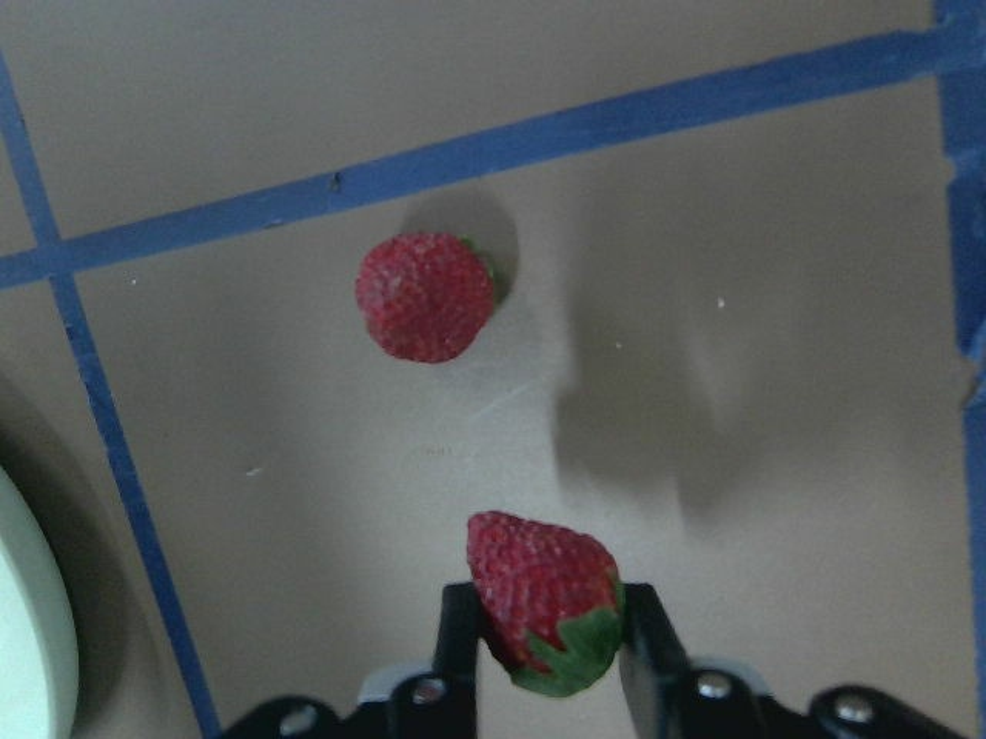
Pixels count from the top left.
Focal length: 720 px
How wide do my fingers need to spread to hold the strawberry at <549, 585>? About 0.03 meters.
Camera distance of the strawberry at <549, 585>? That's 0.14 meters.
